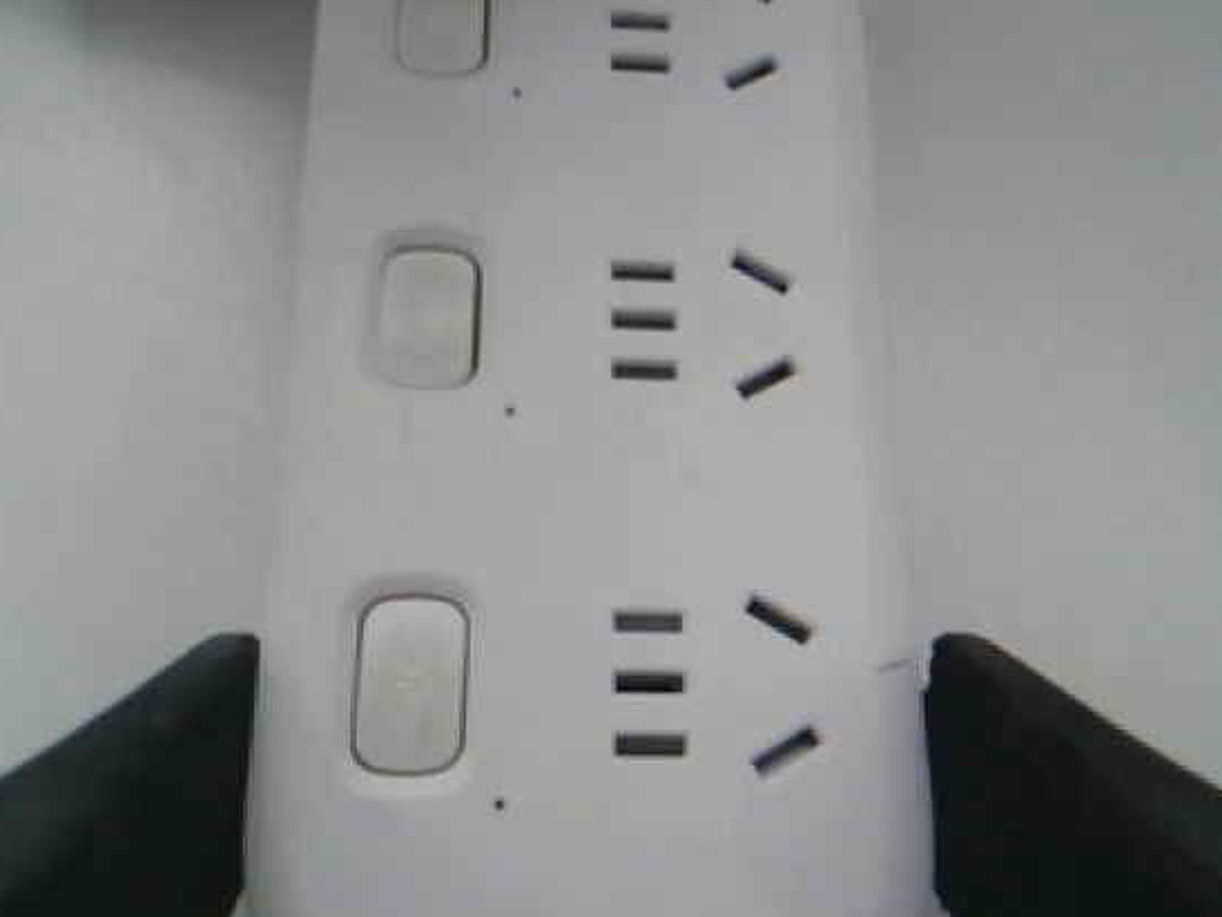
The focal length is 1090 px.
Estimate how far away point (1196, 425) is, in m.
0.158
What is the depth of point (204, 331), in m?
0.151
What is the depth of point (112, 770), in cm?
8.7
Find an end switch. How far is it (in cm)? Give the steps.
Pixel: (411, 681)
Edges: (407, 776), (414, 597)
Size in pixels = √((414 − 407)² + (776 − 597)²) = 179 px
Real size ≈ 1.8 cm
Distance from the camera = focal length × real size ÷ size in pixels = 1090 × 1.8 ÷ 179 = 11.0 cm
